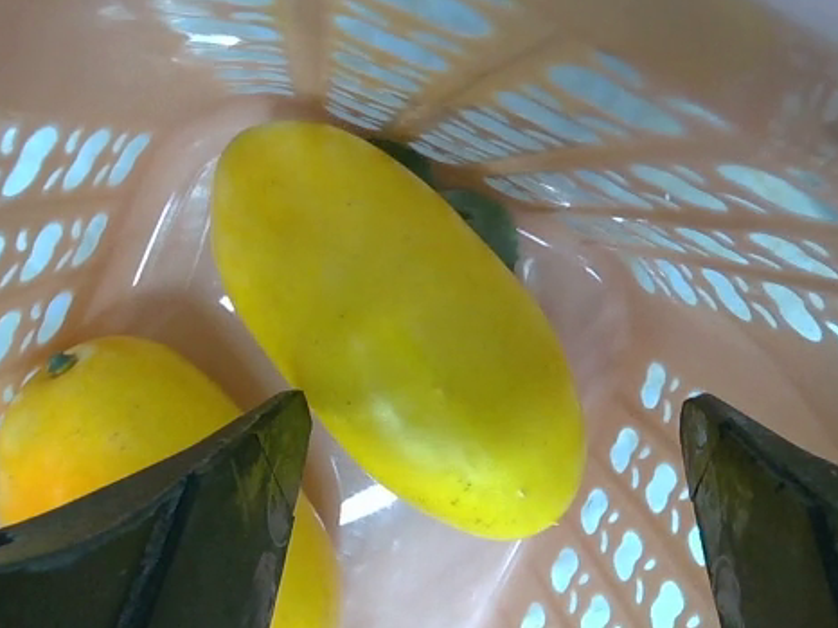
How long is a straight line from the fingertips to the yellow oval toy fruit at pixel 391,324, in centimetres? No need to be exact.
roughly 3 cm
How long is a straight line from the fingertips to the orange-yellow fruit at pixel 94,423, in centimetres? No need to be exact.
roughly 9 cm
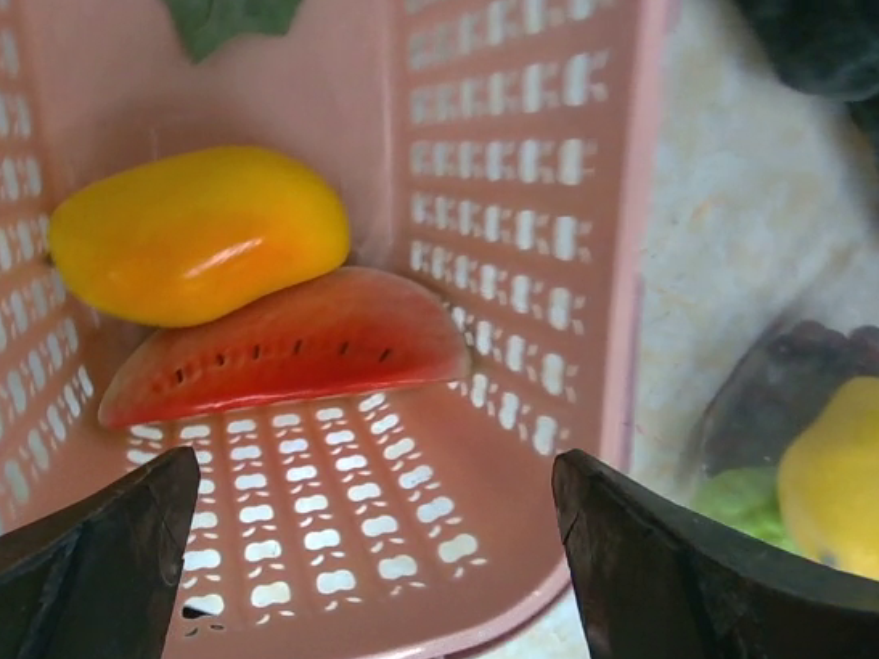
How long is a straight line from the fingertips to the red watermelon slice, in centimetres? No need to be exact.
roughly 12 cm
How long is a straight line from the fingertips to the orange-yellow mango, in centimetres? No need to be exact.
roughly 14 cm
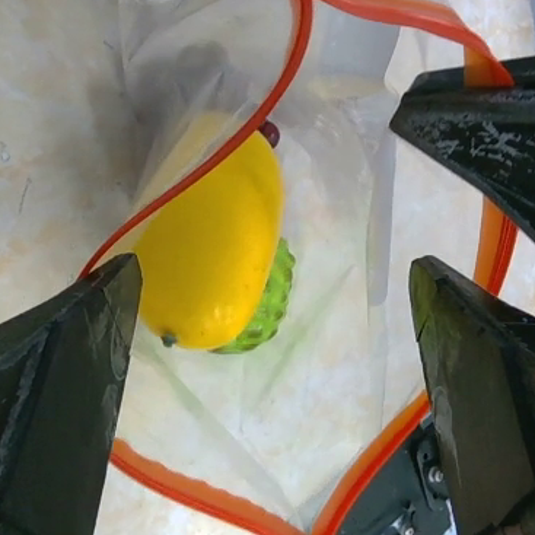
How long is a straight line from the fingertips to the yellow fruit at pixel 213,233, in centimetres? No need to be exact.
roughly 10 cm
